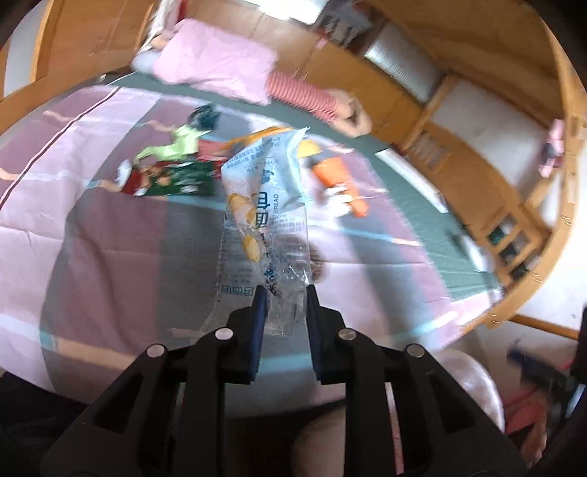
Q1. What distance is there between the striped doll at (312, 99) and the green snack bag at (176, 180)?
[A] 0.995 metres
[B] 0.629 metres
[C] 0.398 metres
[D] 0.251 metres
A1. A

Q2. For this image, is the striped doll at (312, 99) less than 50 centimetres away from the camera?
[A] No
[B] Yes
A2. A

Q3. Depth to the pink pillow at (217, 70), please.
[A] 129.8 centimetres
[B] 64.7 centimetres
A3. B

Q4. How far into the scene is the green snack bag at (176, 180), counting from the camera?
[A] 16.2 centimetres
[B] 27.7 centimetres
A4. B

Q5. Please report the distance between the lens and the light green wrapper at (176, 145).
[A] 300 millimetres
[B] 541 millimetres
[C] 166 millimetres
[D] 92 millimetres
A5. A

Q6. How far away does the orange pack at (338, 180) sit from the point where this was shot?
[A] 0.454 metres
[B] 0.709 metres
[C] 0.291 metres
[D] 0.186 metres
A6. A

